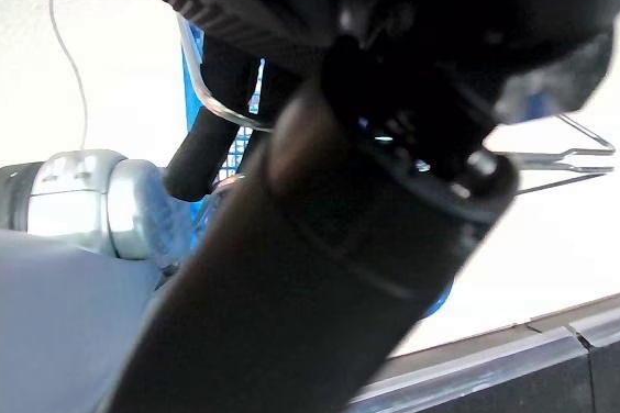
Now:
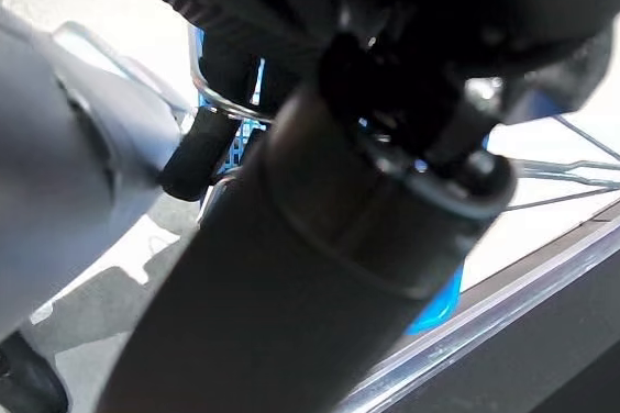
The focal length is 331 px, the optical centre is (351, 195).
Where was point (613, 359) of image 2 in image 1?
out of view
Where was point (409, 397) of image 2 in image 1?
out of view
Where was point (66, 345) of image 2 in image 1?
out of view
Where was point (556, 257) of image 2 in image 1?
[457, 362]
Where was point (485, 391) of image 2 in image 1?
out of view
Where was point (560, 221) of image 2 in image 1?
[481, 318]
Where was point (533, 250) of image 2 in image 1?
[441, 345]
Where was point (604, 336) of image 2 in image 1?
out of view
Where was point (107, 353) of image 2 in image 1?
out of view
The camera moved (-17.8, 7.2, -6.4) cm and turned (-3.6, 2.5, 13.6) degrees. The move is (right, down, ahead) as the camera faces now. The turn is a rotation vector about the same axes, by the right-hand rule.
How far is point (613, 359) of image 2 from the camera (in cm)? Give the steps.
Same point in image 1: out of view, so can't triangulate
Depth by eye ≈ 54.5 cm
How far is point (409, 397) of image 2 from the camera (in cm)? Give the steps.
Same point in image 1: out of view, so can't triangulate
Depth by eye ≈ 44.0 cm
